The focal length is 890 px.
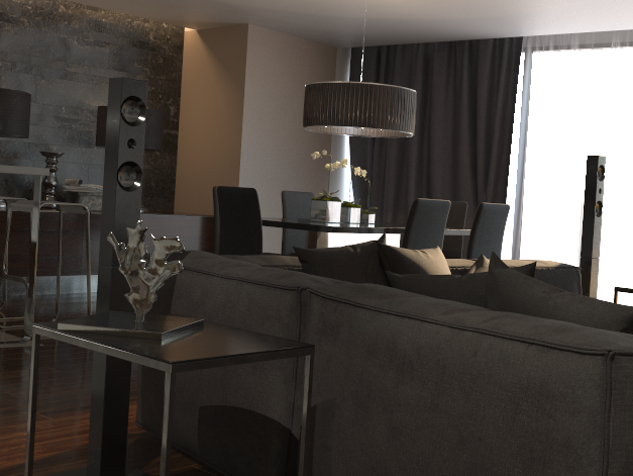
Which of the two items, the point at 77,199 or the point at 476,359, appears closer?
the point at 476,359

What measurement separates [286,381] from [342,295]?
35 cm

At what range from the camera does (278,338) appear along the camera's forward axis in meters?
2.36

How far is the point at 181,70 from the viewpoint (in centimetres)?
895

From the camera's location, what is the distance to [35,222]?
5.15 meters

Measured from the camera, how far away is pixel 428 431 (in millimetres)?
2067

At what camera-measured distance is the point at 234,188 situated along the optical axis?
219 inches

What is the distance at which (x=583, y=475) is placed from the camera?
1.76 metres

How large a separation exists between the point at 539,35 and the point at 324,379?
22.0ft

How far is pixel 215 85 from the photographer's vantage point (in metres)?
8.59

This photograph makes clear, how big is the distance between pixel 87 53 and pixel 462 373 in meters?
6.92

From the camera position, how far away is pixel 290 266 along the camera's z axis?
357cm

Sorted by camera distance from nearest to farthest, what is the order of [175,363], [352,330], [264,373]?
[175,363], [352,330], [264,373]

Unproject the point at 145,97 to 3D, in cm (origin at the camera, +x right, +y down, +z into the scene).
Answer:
(-53, -44, 281)

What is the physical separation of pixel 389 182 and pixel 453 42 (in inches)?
60.6

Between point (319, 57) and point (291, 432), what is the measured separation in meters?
6.90

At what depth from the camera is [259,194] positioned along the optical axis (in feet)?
28.1

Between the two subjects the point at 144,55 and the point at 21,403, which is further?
the point at 144,55

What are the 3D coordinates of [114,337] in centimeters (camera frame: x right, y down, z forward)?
(-50, 24, 224)

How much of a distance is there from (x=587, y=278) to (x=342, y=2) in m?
3.28

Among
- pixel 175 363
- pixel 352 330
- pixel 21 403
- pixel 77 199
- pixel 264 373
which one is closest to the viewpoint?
pixel 175 363

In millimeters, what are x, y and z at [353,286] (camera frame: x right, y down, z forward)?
(106, 136, 2502)

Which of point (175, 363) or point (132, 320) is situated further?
point (132, 320)
